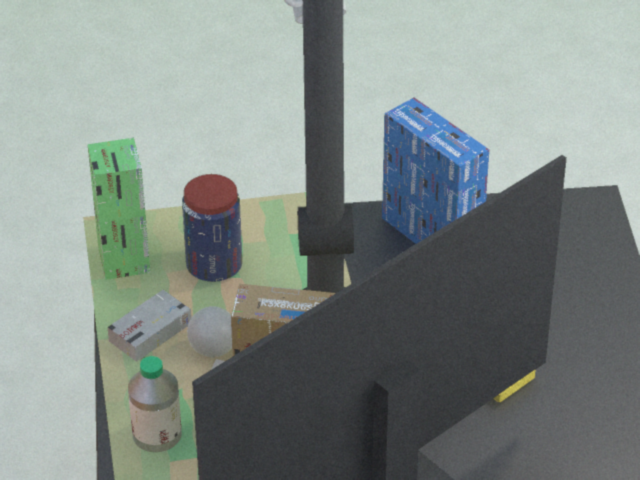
<question>Need the farther of the spot at pixel (x=398, y=318) and the jar at (x=212, y=227) from the camera.</question>
<answer>jar at (x=212, y=227)</answer>
<question>Need the farther of the box at (x=149, y=325) and the spot at pixel (x=79, y=416) from the camera.</question>
<answer>spot at pixel (x=79, y=416)</answer>
<question>Need the farther of the spot at pixel (x=355, y=2) and the bottle at (x=154, y=407) from the camera.</question>
<answer>spot at pixel (x=355, y=2)</answer>
